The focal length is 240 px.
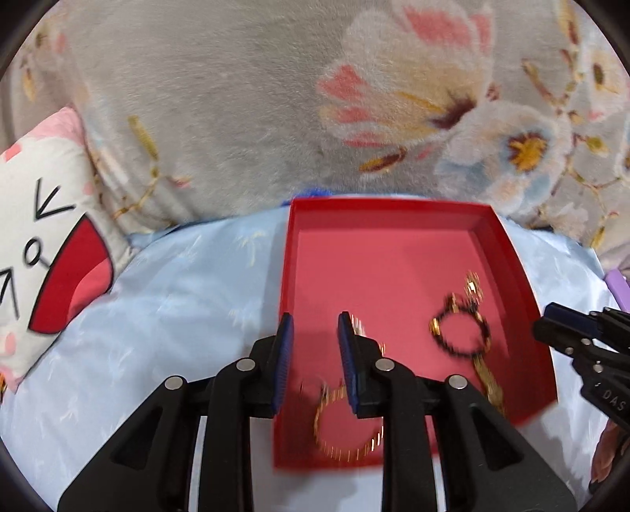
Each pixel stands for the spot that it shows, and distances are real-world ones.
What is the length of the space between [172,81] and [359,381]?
0.295m

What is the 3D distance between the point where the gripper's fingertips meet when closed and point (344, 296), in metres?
0.103

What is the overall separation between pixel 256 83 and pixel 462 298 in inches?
11.88

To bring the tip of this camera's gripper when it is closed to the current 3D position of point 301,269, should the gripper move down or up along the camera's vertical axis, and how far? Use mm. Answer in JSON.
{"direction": "up", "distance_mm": 21}

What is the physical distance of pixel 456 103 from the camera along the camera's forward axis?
0.177 m

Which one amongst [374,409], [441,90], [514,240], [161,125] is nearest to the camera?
[374,409]

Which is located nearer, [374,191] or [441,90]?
[441,90]

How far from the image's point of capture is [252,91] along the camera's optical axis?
0.630ft

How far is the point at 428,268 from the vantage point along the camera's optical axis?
0.800 feet

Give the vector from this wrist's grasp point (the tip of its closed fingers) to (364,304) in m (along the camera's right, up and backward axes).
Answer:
(0.047, -0.012, -0.093)

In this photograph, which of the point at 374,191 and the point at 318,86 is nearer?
the point at 318,86

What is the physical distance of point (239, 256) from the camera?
0.272 m

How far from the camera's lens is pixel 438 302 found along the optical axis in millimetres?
220

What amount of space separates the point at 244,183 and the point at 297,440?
0.931 feet

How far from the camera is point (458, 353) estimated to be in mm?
184

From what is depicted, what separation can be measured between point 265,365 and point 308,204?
193mm

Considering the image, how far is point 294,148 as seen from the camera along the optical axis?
0.249 meters

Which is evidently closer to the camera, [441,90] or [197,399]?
[197,399]

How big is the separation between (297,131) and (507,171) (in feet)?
0.868

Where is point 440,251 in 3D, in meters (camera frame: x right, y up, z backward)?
(0.146, 0.005, -0.257)

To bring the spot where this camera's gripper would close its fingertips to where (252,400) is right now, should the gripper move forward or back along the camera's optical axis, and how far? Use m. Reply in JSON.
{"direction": "back", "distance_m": 0.064}

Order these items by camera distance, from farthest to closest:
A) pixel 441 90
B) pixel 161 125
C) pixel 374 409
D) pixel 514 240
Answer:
1. pixel 514 240
2. pixel 161 125
3. pixel 441 90
4. pixel 374 409

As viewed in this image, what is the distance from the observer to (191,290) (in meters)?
0.240

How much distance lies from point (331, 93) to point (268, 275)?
0.199 m

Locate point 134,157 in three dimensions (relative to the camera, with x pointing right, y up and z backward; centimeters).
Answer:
(-24.7, 13.4, -24.3)

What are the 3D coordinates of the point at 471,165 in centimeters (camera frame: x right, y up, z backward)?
(19.1, 11.1, -23.7)

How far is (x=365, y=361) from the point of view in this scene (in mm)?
81
